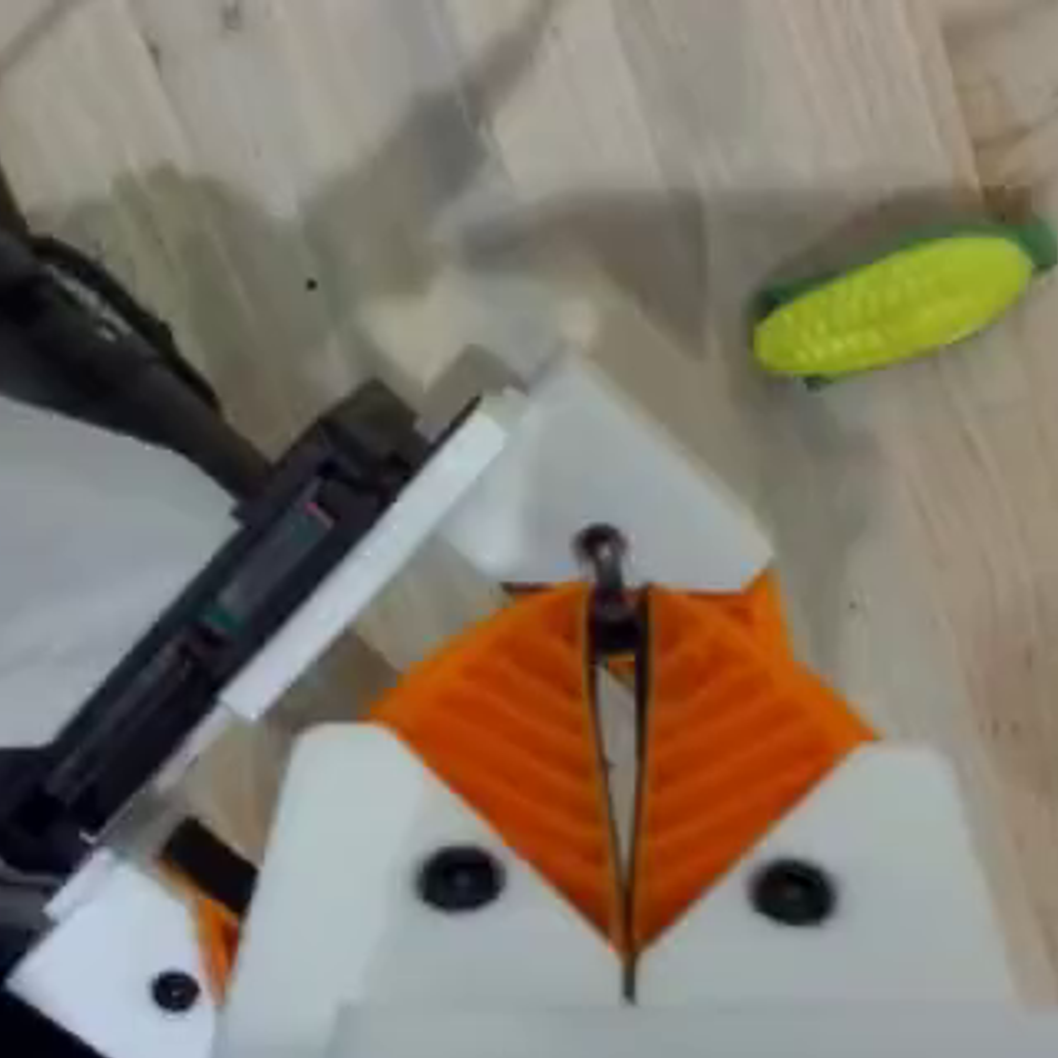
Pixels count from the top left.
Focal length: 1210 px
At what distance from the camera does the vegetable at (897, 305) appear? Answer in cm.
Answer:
Approx. 35.6 cm.
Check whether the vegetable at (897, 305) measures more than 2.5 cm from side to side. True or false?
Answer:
True.
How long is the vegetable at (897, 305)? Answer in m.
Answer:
Approx. 0.095 m.
